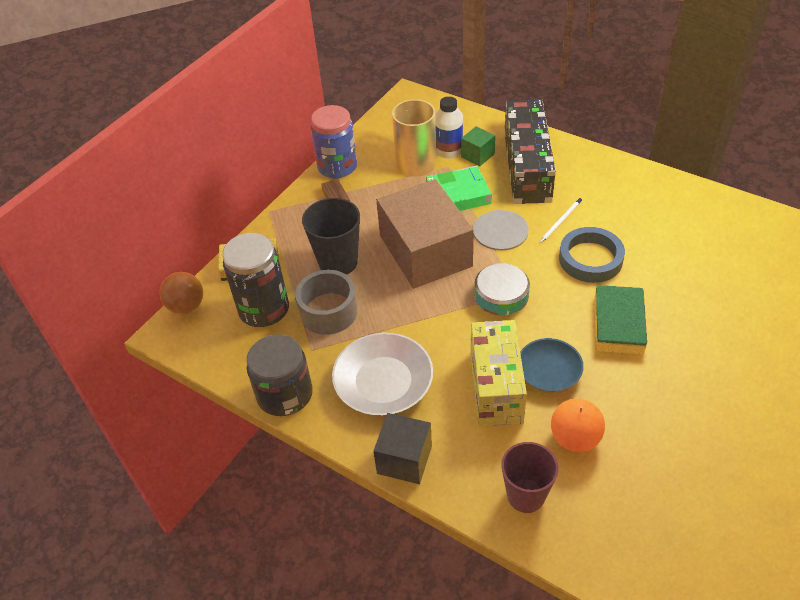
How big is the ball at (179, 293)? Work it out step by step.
Real span ≈ 6.3 cm
Endpoints: (160, 293), (202, 293)
Apparent span = 202 − 160 = 42 px
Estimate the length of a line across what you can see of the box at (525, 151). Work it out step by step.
Real span ≈ 7.6 cm
Endpoints: (507, 154), (551, 149)
Apparent span = √((551 − 507)² + (154 − 149)²) = 44 px
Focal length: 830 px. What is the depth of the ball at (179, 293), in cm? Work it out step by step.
Distance from the camera = focal length × real span / apparent span = 830 × 6.3 / 42 = 124.5 cm
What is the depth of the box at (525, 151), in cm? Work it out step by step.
Distance from the camera = focal length × real span / apparent span = 830 × 7.6 / 44 = 143.4 cm
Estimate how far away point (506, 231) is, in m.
1.391
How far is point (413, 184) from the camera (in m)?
1.487
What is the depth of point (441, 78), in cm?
326.9
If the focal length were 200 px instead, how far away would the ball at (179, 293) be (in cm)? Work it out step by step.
Distance from the camera = focal length × real span / apparent span = 200 × 6.3 / 42 = 30.0 cm
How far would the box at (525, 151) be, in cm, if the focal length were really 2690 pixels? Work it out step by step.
Distance from the camera = focal length × real span / apparent span = 2690 × 7.6 / 44 = 464.6 cm
